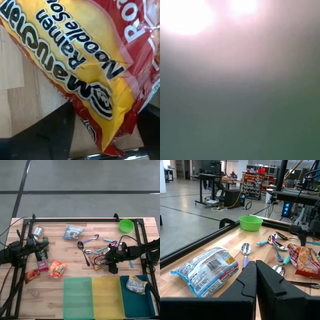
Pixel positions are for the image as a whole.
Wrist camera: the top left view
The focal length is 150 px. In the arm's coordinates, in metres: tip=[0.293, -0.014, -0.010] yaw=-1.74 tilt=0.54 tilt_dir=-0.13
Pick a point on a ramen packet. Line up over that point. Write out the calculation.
Ramen packet: pixel (99, 60)
Where the gripper would land: (107, 108)
Gap right in the image ≈ -0.007 m
Gap up in the image ≈ 0.020 m
Image right, in the arm's axes = (cos(yaw), sin(yaw)) = (cos(-1.74), sin(-1.74)) = (-0.168, -0.986)
Image up, in the arm's axes = (-sin(yaw), cos(yaw)) = (0.986, -0.168)
Move = gap right × image right + gap up × image up = -0.007 × (-0.168, -0.986) + 0.020 × (0.986, -0.168) = (0.021, 0.004) m
Target = tip + move = (0.293, -0.014) + (0.021, 0.004) = (0.314, -0.010) m
Length of the move = √(0.021² + 0.004²) = 0.021 m
Lined up before the move (within 0.02 m)? 0.021 ≥ 0.02, so no
